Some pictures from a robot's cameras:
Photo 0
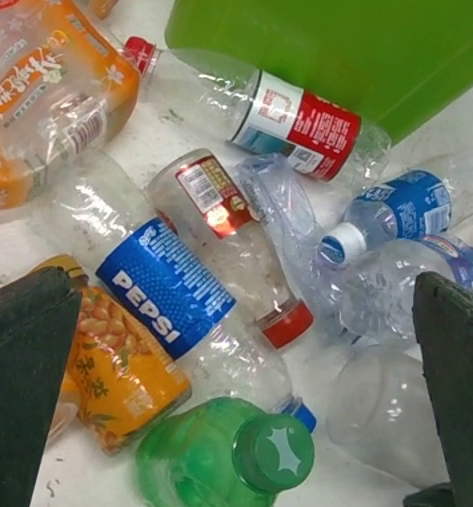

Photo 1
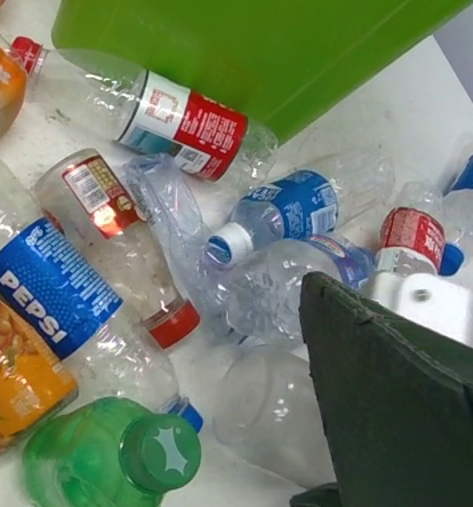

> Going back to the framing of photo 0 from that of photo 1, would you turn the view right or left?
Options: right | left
left
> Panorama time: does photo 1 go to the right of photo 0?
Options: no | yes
yes
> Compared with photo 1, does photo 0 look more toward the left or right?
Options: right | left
left
